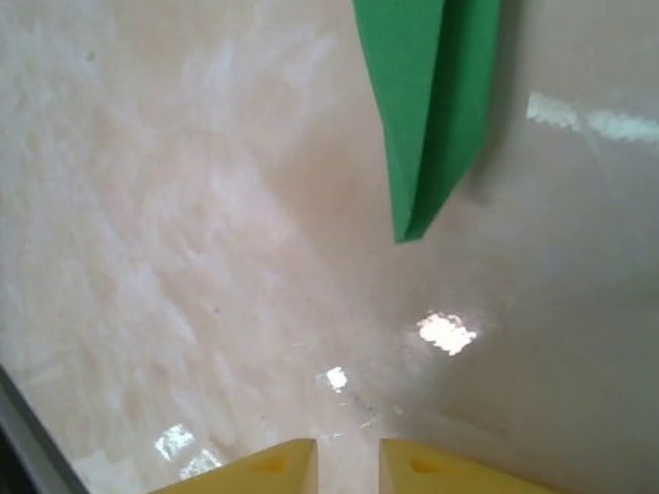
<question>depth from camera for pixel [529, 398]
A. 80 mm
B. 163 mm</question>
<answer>A.</answer>
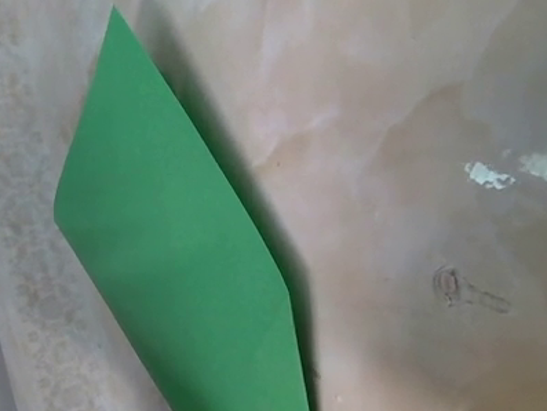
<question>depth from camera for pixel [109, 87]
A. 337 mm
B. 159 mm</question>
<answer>B.</answer>
